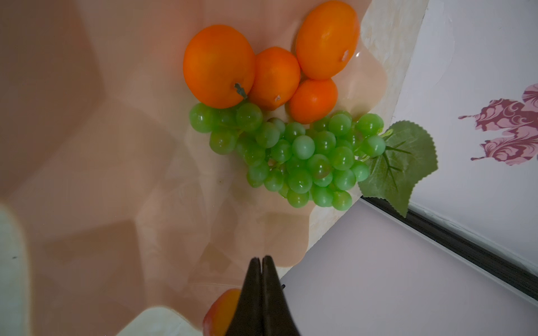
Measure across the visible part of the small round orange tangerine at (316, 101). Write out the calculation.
Actual size ≈ 3.9 cm
Edges: (289, 102), (336, 101)
Size in the image = √((336 − 289)² + (102 − 101)²) = 47 px
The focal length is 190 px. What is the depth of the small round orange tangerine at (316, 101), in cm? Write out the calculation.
Distance = focal length × actual size ÷ size in the image = 190 × 3.9 ÷ 47 = 15.8 cm
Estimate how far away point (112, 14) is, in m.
0.070
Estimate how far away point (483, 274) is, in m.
0.430
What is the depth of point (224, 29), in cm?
10.1
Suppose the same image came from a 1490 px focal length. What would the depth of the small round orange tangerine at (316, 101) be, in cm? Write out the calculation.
Distance = focal length × actual size ÷ size in the image = 1490 × 3.9 ÷ 47 = 123.6 cm
